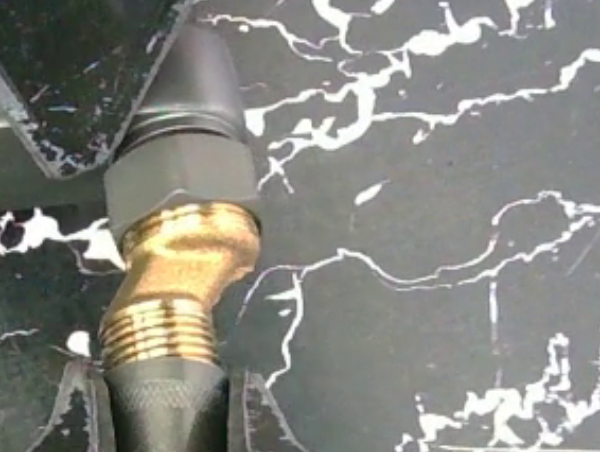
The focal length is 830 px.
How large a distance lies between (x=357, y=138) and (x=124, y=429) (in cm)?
15.7

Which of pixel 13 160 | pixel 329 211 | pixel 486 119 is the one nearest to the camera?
pixel 13 160

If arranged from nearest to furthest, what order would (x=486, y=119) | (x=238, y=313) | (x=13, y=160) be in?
1. (x=13, y=160)
2. (x=238, y=313)
3. (x=486, y=119)

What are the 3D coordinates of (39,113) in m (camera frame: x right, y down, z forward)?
(-0.044, -0.019, 0.137)

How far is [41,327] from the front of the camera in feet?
0.643

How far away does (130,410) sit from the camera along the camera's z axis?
4.83 inches

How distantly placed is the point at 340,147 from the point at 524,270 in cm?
6.7

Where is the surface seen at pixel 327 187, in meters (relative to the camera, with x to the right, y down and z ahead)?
(0.007, -0.011, 0.242)

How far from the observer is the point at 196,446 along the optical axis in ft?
0.402

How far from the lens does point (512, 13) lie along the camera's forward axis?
296mm

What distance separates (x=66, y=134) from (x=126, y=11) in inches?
1.06

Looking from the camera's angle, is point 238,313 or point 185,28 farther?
point 238,313

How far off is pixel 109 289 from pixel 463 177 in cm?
11.6

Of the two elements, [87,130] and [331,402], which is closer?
[87,130]

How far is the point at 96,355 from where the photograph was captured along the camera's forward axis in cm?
19.9

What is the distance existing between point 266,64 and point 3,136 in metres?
0.113

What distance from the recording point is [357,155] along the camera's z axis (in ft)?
0.821

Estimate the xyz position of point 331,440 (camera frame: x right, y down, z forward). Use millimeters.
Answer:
(8, 55, 215)

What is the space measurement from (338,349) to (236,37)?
0.316ft

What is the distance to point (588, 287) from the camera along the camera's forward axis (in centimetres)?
26.5

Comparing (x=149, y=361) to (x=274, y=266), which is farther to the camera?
(x=274, y=266)

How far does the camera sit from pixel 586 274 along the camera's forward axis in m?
0.267

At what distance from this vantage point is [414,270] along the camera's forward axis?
9.58 inches
